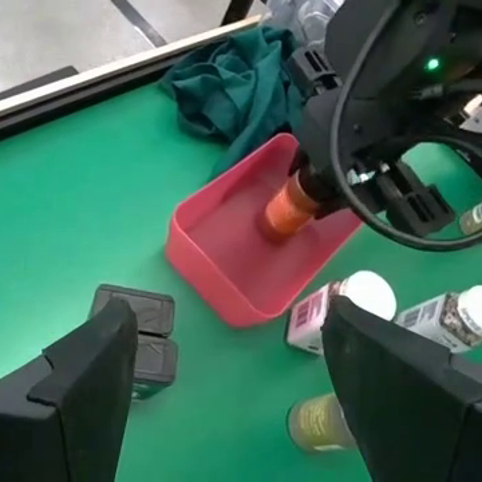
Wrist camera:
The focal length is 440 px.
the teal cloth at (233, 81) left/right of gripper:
Right.
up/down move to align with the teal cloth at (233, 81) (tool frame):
Up by 6.3cm.
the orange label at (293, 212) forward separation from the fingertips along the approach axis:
31.2cm.
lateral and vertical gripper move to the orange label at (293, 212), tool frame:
Right by 9.1cm; down by 5.9cm.
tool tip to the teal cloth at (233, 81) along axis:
41.2cm.
